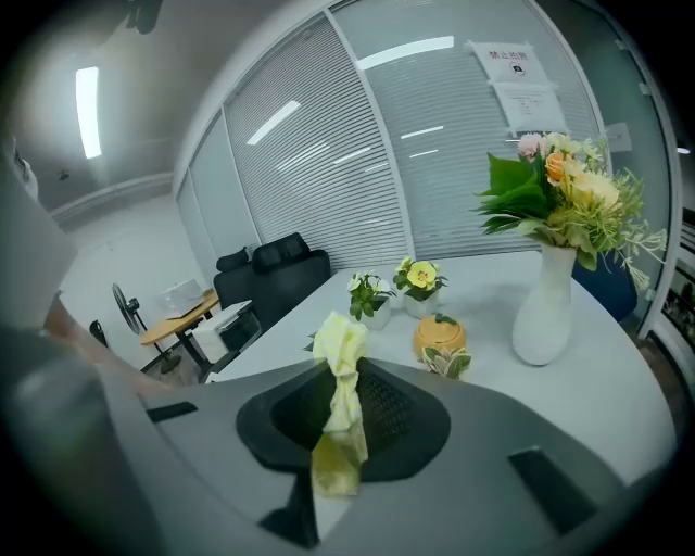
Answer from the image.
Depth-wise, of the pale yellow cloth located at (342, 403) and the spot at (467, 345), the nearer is the pale yellow cloth located at (342, 403).
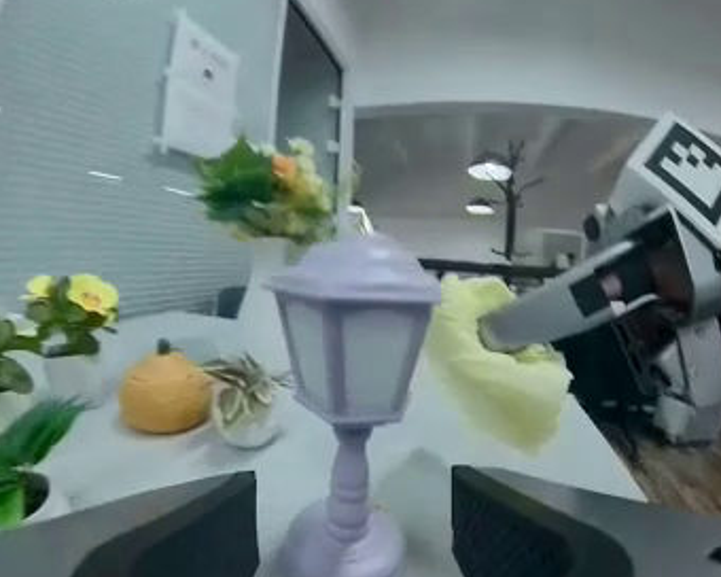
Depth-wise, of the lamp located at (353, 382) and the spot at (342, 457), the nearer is the lamp located at (353, 382).
